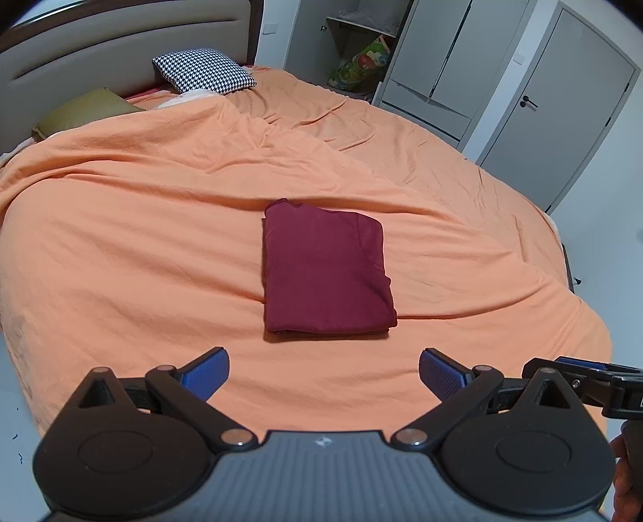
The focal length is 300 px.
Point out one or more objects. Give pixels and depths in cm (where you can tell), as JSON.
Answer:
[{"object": "houndstooth pillow", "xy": [203, 70], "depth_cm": 112.7}, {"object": "maroon garment", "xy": [326, 273], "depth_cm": 49.0}, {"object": "olive pillow", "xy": [84, 111]}, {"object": "orange bedspread", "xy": [141, 225], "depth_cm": 42.2}]

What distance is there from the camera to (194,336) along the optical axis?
0.38 meters

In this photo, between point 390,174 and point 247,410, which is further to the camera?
point 390,174

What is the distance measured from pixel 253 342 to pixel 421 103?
2.70 metres

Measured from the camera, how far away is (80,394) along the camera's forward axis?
65 millimetres

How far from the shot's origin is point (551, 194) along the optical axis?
2.15m

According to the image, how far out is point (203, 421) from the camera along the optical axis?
66 mm

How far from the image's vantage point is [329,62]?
8.922 feet

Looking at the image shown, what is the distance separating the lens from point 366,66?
241.5 cm

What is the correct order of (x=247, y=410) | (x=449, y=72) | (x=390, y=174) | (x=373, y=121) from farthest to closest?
(x=449, y=72) → (x=373, y=121) → (x=390, y=174) → (x=247, y=410)

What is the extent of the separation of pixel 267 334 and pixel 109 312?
231 mm

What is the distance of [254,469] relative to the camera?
1.99 inches

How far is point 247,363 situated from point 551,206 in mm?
3033

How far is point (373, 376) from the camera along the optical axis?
0.42 metres

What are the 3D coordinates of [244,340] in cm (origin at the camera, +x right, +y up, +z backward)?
(-11.3, -8.4, -40.8)

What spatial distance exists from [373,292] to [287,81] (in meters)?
1.57

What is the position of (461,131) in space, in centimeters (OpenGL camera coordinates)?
(123.6, 134.7, -227.2)

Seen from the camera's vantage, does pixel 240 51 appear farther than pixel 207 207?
Yes
